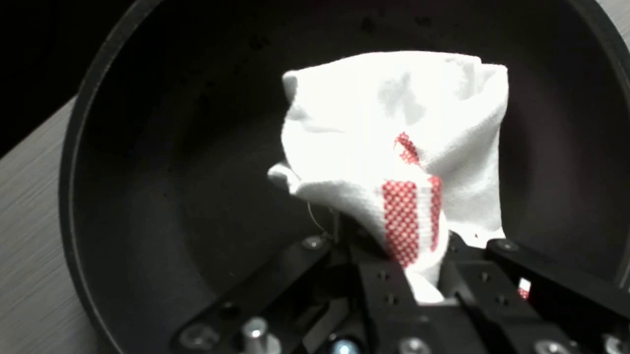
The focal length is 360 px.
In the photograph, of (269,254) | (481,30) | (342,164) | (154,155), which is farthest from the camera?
(269,254)

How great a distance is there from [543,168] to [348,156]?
6.23 inches

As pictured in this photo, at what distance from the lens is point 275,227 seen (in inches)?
9.82

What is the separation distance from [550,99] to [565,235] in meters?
0.081

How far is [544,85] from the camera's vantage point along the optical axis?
0.654 ft

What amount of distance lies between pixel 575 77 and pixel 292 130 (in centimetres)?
15.5

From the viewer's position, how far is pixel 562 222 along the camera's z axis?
0.215 m

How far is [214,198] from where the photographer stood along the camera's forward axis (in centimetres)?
24.3

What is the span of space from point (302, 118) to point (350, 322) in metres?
0.074

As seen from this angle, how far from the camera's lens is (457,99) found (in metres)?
0.140

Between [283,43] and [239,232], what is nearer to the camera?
[283,43]

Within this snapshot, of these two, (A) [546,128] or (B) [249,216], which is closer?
(A) [546,128]

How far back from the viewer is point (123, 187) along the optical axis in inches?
8.59

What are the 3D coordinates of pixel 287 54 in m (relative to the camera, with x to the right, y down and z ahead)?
(-0.018, -0.075, 0.219)

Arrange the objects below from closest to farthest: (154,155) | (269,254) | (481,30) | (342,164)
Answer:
(342,164)
(481,30)
(154,155)
(269,254)

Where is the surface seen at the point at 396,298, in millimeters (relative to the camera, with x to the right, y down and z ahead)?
(20, 30, 89)

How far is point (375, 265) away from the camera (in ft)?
0.336

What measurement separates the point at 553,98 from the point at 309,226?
0.540ft

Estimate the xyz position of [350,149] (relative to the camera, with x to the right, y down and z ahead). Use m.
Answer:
(0.012, -0.010, 0.127)

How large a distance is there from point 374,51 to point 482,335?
0.572ft

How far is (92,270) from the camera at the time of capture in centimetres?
20.3

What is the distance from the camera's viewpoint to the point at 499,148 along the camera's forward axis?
0.752ft
